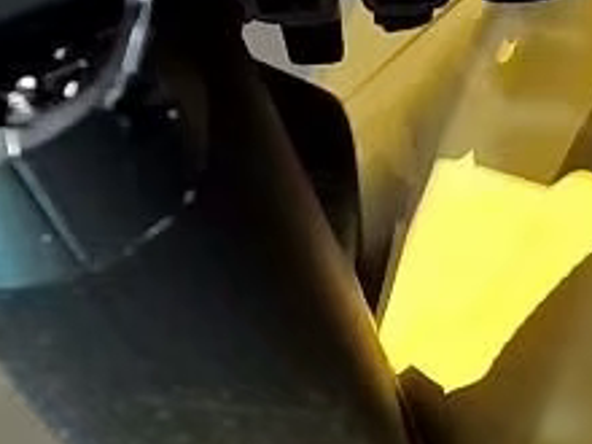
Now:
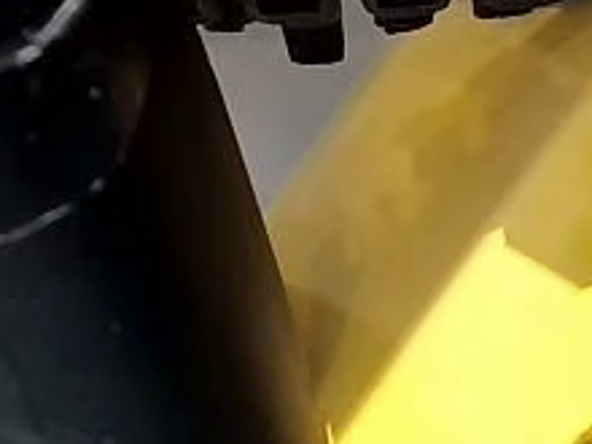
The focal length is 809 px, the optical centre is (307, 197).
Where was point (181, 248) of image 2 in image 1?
on the gripper
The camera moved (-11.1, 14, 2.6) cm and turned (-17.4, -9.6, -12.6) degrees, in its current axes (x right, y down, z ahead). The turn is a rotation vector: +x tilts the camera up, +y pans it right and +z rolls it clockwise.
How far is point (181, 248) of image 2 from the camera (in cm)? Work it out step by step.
In image 1: it moves with the camera, so can't triangulate
Depth by eye ≈ 6.1 cm
